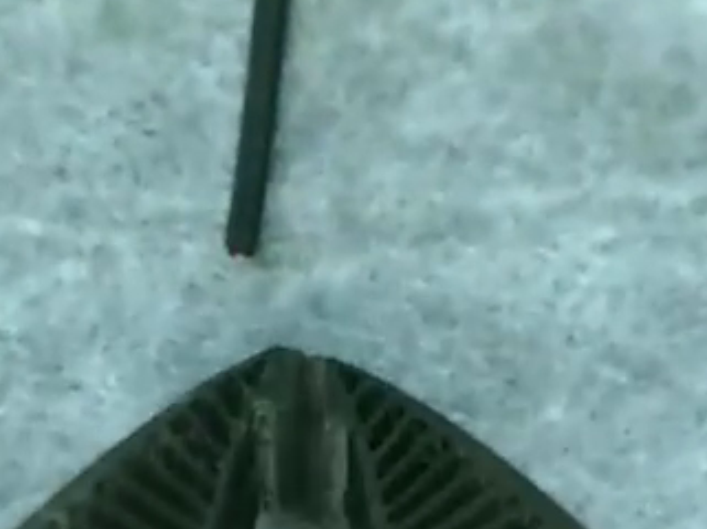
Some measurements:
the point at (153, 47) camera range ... 5in
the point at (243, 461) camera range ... 4in
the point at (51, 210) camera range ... 5in
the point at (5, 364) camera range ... 5in
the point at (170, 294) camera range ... 5in
